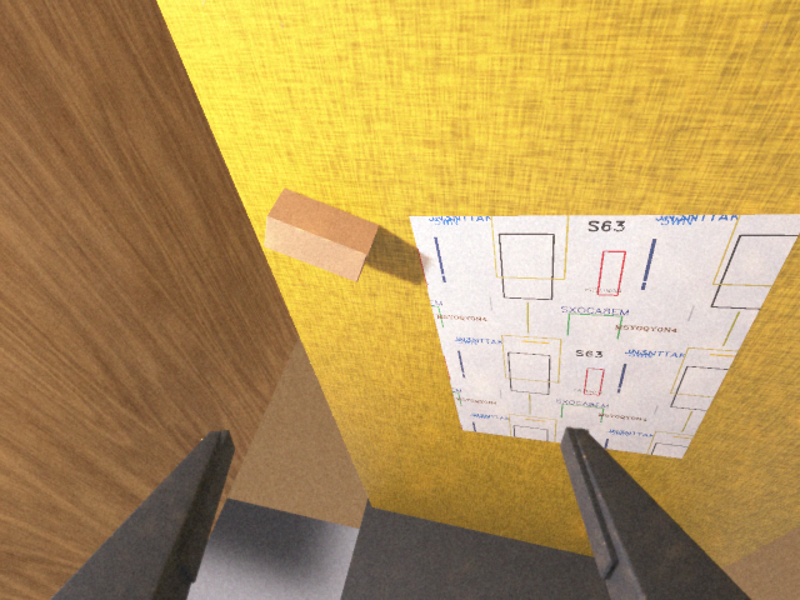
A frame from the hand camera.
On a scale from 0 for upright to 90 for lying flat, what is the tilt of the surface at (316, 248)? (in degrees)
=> 90
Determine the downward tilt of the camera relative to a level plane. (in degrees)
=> 37
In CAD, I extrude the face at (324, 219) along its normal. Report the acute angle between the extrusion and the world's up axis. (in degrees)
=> 90
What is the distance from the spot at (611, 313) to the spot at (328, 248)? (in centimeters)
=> 19.6
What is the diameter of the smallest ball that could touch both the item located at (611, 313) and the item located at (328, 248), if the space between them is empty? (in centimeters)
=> 2.2
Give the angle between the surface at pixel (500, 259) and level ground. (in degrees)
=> 0
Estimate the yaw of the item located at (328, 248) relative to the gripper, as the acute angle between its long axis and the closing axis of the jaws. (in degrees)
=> 17
